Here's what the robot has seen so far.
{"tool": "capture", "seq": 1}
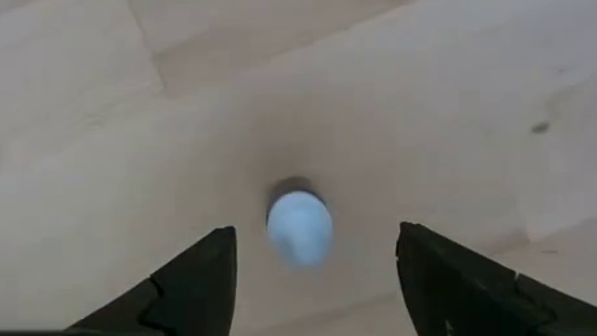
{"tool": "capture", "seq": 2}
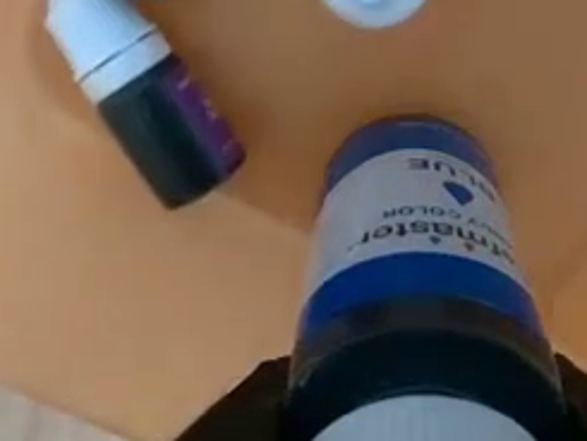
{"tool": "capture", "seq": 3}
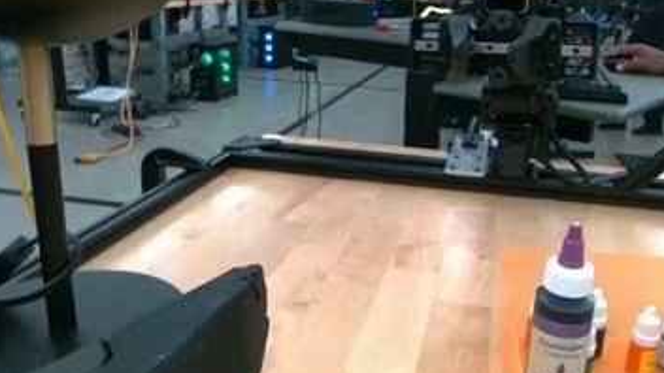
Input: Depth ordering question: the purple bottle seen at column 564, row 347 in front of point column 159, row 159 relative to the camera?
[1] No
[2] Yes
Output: [2]
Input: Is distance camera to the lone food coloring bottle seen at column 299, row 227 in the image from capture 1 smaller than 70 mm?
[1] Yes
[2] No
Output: [2]
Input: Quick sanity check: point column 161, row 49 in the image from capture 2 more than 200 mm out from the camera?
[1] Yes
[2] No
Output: [2]
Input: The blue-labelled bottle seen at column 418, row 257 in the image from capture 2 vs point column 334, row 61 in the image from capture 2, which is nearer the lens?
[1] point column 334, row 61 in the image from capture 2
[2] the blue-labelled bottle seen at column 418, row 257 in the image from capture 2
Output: [2]
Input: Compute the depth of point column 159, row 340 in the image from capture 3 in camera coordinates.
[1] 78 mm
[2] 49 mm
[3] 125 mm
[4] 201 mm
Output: [1]
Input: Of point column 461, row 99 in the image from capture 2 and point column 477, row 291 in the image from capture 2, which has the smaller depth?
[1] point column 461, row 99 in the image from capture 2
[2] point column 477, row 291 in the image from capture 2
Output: [2]
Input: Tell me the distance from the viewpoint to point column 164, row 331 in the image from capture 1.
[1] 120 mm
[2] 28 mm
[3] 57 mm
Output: [3]
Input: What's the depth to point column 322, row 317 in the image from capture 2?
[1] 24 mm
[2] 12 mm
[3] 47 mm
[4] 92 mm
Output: [4]
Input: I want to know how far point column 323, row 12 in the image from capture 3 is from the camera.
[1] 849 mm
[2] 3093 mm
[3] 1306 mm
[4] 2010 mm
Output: [3]
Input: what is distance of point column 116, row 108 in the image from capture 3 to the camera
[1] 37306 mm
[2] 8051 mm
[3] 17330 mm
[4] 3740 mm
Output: [4]
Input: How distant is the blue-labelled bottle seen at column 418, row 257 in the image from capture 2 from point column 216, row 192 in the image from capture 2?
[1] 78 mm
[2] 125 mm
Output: [1]
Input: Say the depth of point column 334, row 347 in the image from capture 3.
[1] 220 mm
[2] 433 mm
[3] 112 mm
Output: [2]
